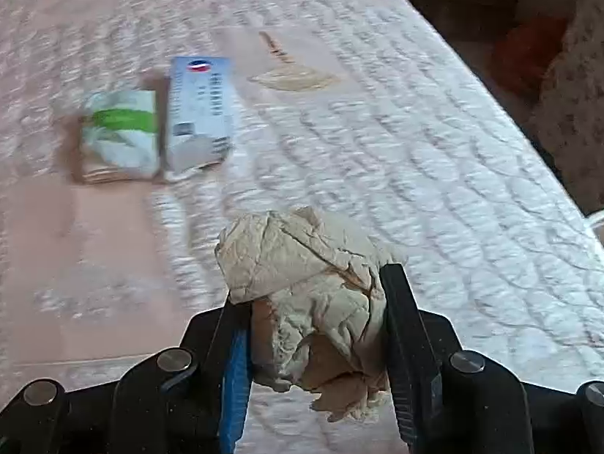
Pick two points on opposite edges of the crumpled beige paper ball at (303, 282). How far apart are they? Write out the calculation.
Actual size ≈ 4.5 cm
Endpoints: (295, 387), (310, 207)
Size in the image = √((310 - 295)² + (387 - 207)²) = 181 px
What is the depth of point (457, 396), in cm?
6.9
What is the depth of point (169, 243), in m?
0.243
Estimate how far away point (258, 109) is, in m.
0.338
